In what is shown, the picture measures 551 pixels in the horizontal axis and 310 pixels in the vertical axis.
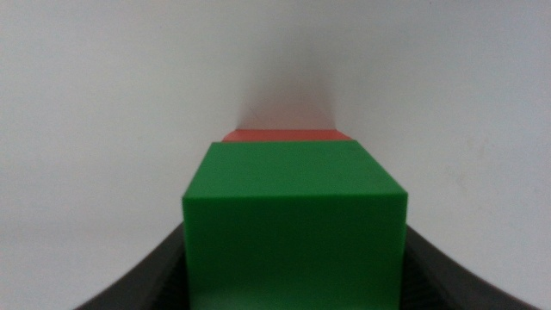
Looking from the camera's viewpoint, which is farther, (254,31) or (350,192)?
(254,31)

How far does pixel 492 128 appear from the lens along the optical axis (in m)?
0.188

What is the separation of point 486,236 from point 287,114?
117 millimetres

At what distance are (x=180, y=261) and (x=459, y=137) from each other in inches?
5.99

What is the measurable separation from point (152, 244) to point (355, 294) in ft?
0.398

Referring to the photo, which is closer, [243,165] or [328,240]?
[328,240]

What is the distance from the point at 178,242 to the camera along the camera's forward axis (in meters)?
0.102

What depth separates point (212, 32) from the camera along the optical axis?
179 millimetres

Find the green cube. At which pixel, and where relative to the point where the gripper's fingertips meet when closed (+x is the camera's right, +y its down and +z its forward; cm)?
[293,225], offset (-0.2, -1.6, -2.6)

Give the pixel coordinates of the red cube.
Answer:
(288, 135)

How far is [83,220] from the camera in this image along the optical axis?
0.187 m

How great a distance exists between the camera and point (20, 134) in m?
0.181

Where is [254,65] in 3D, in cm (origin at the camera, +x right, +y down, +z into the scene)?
(-0.7, -4.3, 18.1)

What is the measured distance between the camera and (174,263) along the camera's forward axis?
0.091 m

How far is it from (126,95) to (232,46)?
5.4 centimetres

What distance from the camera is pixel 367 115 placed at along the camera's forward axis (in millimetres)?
186

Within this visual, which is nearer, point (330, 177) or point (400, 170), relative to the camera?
point (330, 177)

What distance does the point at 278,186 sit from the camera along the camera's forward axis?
9.8 centimetres

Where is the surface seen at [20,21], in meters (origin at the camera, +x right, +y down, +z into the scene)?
(-0.112, -0.061, 0.175)
